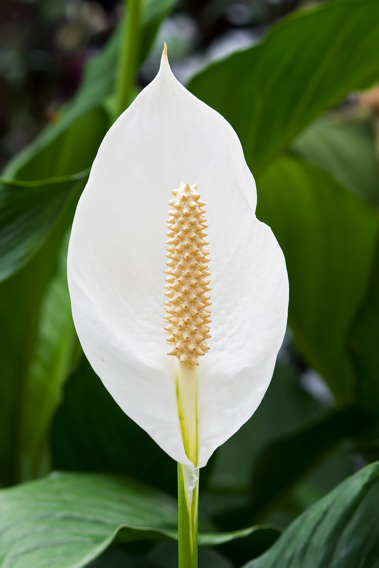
Lengthwise, the white flower at [141, 265] comes in at around 12.5 centimeters.
The longest side of the pale yellow stem segment is approximately 3.1 centimeters.
For the pale yellow stem segment, the width is 0.6 centimeters.
